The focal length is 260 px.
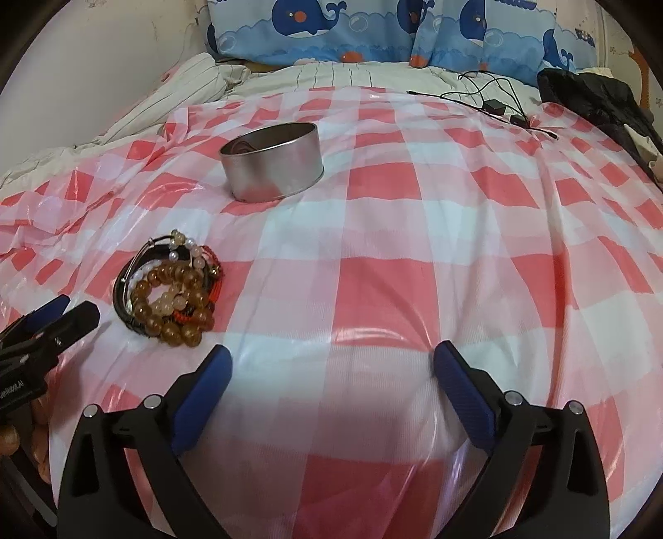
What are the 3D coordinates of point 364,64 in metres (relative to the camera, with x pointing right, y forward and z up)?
(0.111, 0.675, 0.772)

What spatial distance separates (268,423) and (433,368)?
7.5cm

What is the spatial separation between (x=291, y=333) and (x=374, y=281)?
52 millimetres

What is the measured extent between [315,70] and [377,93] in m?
0.391

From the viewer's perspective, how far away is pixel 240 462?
0.080 metres

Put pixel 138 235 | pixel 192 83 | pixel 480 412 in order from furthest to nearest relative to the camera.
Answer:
pixel 192 83, pixel 138 235, pixel 480 412

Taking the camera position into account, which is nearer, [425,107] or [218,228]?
[218,228]

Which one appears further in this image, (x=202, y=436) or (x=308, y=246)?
(x=308, y=246)

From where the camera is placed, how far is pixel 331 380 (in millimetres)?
104

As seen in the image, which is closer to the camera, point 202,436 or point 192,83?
point 202,436

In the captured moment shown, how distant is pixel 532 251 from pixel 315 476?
0.574 feet

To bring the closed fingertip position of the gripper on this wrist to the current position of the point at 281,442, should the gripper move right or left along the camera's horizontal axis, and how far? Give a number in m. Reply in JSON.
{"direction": "left", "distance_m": 0.022}

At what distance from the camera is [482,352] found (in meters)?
0.101

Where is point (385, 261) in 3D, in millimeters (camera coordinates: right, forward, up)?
(30, 145, 10)

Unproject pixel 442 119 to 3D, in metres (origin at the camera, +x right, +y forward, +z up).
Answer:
(0.160, 0.294, 0.232)

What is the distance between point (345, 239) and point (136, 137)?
2.055 feet

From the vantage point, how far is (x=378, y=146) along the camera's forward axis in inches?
9.60

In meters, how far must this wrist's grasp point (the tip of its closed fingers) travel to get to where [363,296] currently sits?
0.031

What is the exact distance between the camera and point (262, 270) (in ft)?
0.502

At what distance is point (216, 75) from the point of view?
1.872 ft

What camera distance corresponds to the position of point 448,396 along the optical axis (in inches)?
3.44

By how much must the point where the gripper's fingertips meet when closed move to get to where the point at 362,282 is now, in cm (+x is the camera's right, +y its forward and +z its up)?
(1.5, 0.9, 3.4)

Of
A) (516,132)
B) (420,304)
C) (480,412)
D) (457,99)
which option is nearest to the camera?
(480,412)

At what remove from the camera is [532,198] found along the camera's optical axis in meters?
0.161

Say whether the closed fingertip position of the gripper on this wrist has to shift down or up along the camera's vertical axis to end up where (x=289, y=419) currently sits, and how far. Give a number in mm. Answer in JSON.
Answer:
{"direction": "down", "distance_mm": 22}

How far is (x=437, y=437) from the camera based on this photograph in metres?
0.081

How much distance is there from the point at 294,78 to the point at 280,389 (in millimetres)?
854
